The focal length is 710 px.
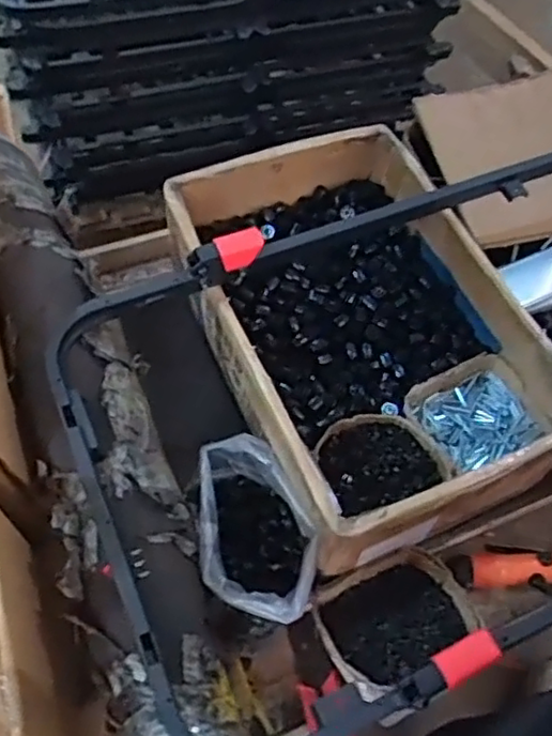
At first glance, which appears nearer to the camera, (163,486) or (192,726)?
(192,726)

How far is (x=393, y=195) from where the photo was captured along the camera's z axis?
3.427 feet

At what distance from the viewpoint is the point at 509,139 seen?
105.5cm

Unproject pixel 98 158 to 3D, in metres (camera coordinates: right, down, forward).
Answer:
(-0.429, -0.507, 1.708)

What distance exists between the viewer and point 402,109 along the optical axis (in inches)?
74.90

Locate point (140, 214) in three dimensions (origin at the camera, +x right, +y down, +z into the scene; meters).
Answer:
(-0.351, -0.398, 1.829)

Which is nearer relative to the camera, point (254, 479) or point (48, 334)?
point (48, 334)

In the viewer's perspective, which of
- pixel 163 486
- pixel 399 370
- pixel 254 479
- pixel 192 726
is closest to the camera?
pixel 192 726

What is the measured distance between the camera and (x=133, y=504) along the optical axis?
69.4 centimetres

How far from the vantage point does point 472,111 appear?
1.048 metres

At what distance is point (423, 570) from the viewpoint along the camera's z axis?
0.842 m

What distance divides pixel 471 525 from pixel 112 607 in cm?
47.0

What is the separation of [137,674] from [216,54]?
140.1 centimetres

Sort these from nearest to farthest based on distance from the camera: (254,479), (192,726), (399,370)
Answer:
(192,726) < (254,479) < (399,370)

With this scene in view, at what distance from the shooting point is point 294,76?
1.729 m

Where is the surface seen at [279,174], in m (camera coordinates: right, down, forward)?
(0.005, -0.275, 0.997)

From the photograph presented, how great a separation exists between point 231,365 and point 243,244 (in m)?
0.152

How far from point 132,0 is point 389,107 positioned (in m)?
0.752

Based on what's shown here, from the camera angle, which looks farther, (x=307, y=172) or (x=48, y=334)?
(x=307, y=172)

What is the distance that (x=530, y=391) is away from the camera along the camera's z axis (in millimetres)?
890

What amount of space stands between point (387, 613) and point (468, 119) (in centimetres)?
71.3

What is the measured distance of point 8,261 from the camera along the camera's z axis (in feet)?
2.757

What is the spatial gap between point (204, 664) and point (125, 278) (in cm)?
65.8
